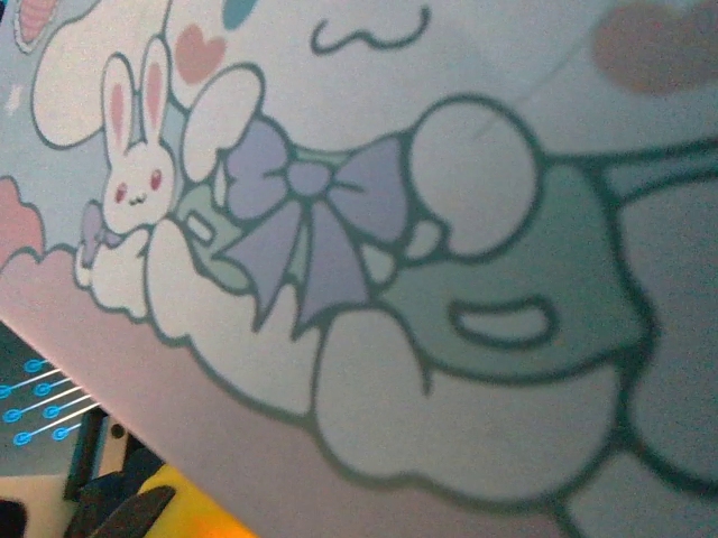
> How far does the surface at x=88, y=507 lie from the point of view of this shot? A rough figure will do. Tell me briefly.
15 cm or so.
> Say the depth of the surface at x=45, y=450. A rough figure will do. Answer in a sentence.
The camera is 59 cm from the surface at x=45, y=450.
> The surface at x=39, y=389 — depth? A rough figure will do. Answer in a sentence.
It's roughly 59 cm from the lens.
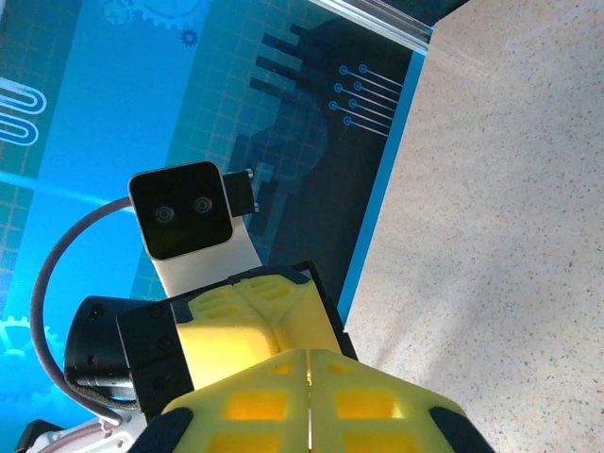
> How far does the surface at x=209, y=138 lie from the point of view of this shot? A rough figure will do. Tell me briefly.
70 cm or so.
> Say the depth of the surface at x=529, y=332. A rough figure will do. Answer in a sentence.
The camera is 37 cm from the surface at x=529, y=332.
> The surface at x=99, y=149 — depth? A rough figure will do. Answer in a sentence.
It's roughly 65 cm from the lens.
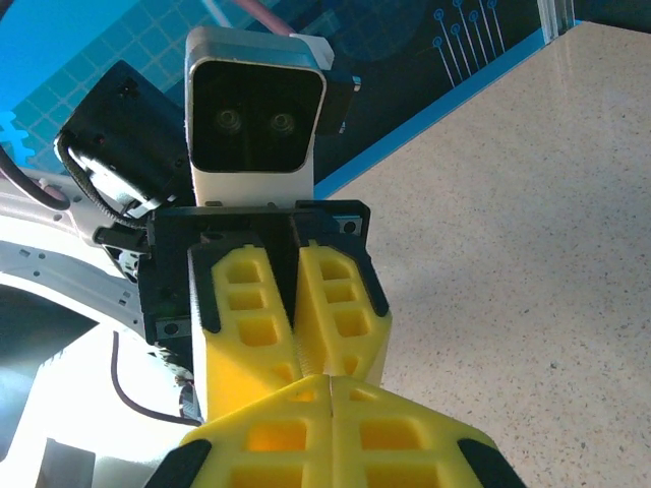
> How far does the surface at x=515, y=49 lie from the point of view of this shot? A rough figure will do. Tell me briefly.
74 cm or so.
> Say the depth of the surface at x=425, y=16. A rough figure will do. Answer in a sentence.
The camera is 68 cm from the surface at x=425, y=16.
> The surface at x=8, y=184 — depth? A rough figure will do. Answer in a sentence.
It's roughly 29 cm from the lens.
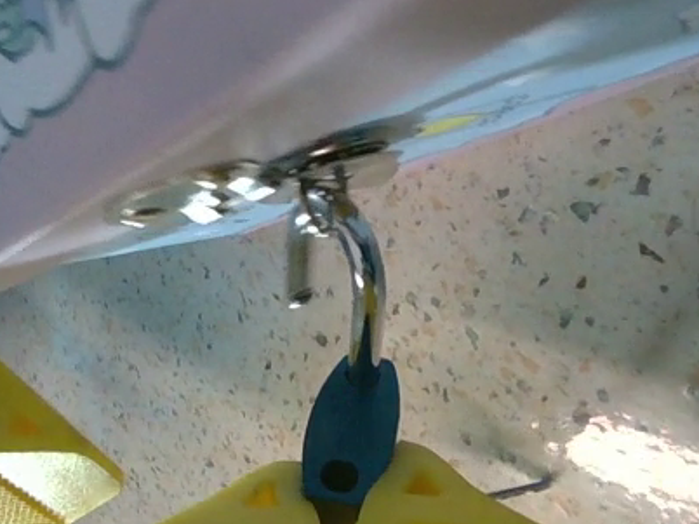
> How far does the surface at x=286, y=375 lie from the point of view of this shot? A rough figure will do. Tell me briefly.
17 cm or so.
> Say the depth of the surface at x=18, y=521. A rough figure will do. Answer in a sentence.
The camera is 13 cm from the surface at x=18, y=521.
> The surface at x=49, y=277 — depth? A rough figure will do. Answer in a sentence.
It's roughly 27 cm from the lens.
